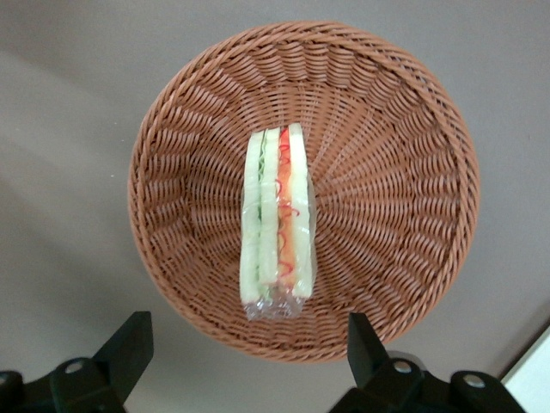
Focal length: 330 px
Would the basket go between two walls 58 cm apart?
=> yes
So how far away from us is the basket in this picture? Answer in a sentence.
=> From the look of it, the basket is 30.1 cm from the camera.
